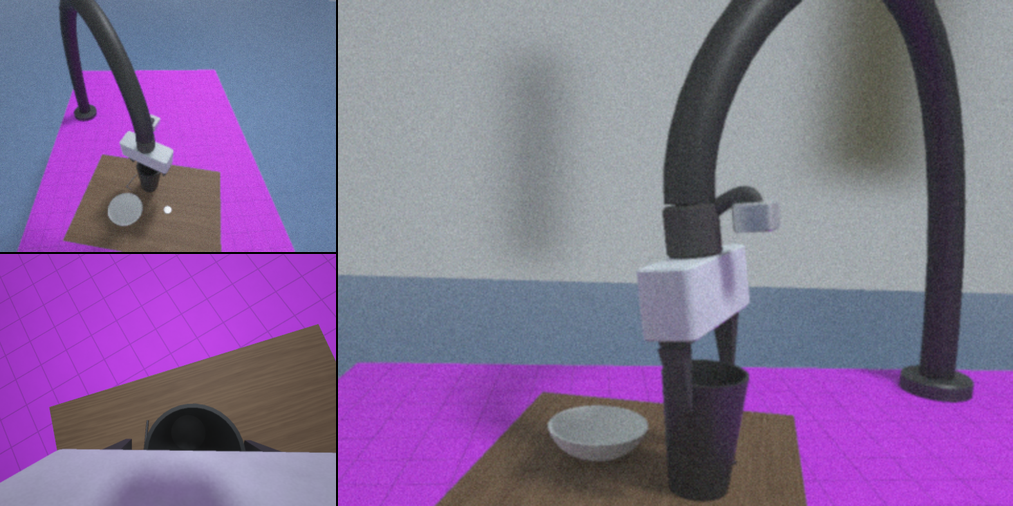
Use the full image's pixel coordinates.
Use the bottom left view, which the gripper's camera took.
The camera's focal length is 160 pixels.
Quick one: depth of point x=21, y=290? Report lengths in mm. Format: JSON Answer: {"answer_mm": 277}
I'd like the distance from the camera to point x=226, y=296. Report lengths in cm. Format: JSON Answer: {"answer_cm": 24.2}
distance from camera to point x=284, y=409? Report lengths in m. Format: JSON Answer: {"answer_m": 0.206}
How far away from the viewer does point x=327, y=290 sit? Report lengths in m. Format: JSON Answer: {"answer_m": 0.229}
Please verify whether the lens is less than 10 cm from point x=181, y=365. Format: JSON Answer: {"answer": false}
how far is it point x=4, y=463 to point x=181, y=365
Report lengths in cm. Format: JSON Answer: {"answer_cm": 29.8}
